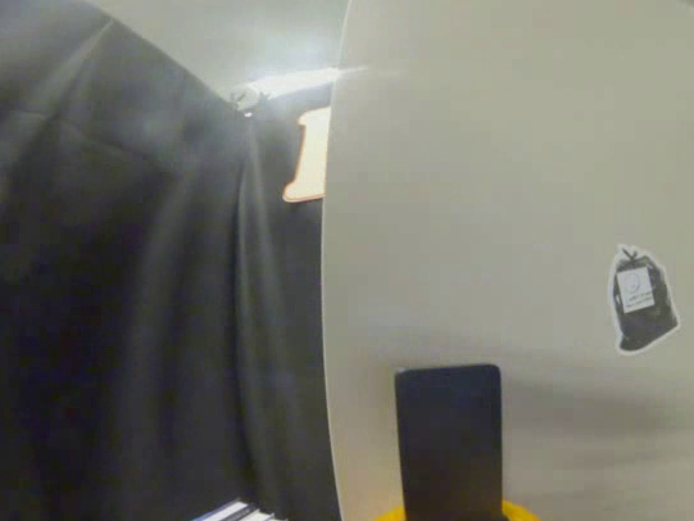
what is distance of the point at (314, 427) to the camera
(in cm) Somewhere near 78.8 cm.
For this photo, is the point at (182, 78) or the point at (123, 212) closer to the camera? Closer: the point at (123, 212)
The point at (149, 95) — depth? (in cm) I'd say 80.6 cm.
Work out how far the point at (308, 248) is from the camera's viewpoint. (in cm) Somewhere near 89.3 cm.
